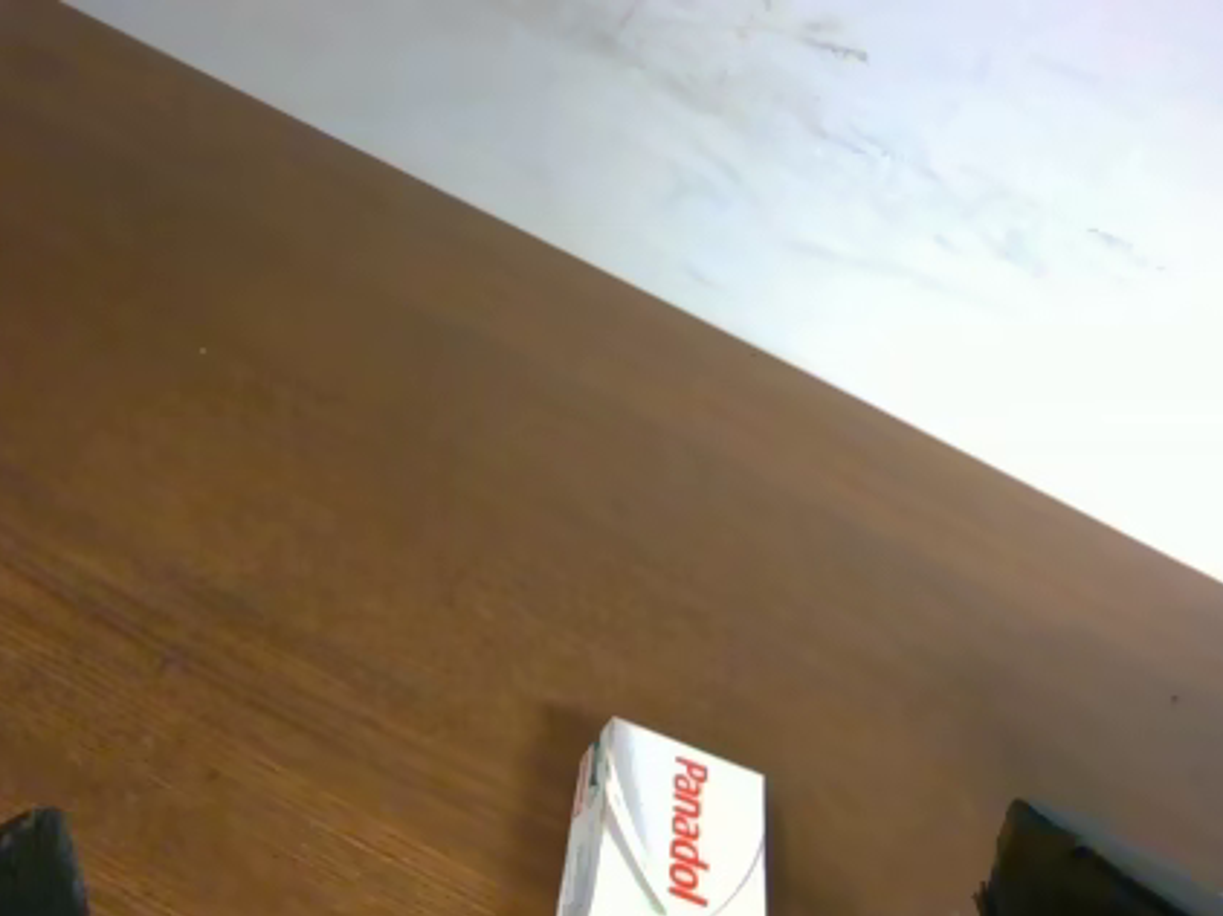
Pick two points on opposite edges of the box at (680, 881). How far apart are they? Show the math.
True size: about 5.4 cm
Opposite edges: (563, 881), (763, 881)
Size in pixels = 763 - 563 = 200 px
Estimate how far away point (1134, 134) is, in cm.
48.3
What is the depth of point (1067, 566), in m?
0.532
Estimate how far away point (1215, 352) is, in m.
0.525
